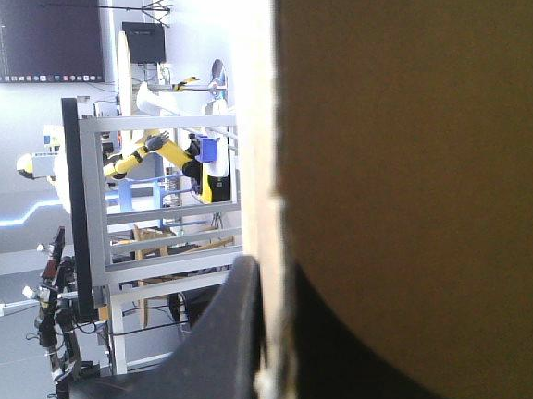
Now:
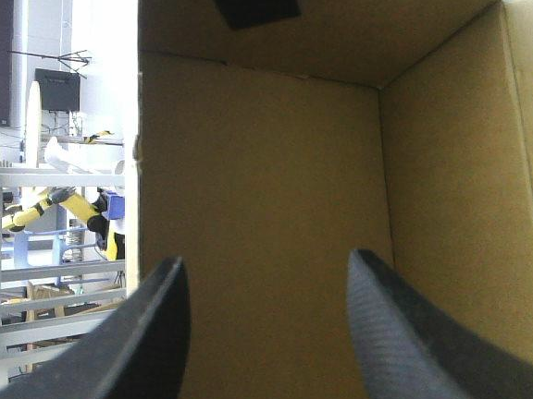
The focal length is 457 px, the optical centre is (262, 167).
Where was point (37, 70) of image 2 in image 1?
[123, 24]
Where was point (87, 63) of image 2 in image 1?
[169, 11]
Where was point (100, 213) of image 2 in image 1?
[193, 158]
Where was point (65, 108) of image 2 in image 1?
[152, 60]
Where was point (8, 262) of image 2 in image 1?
[115, 208]
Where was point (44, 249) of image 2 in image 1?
[146, 196]
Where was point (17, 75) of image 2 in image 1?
[105, 30]
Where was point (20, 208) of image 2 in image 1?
[121, 156]
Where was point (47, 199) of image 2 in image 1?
[144, 147]
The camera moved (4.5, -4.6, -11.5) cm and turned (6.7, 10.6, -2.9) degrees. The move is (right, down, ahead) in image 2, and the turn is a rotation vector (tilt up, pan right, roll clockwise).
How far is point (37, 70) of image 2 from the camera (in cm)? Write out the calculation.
Same point in image 1: (123, 24)
Lens distortion: small
With the camera's turn undone = (123, 24) rotated by (-6.7, -10.6, 2.9) degrees = (37, 63)
Parallax in y = 63 − 70 = -7 px, too small to triangulate
Estimated depth ≈ 448.6 cm
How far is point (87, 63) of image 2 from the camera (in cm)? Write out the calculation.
Same point in image 1: (169, 11)
Lens distortion: small
With the camera's turn undone = (169, 11) rotated by (-6.7, -10.6, 2.9) degrees = (88, 55)
Parallax in y = 55 − 63 = -8 px, too small to triangulate
Estimated depth ≈ 476.6 cm
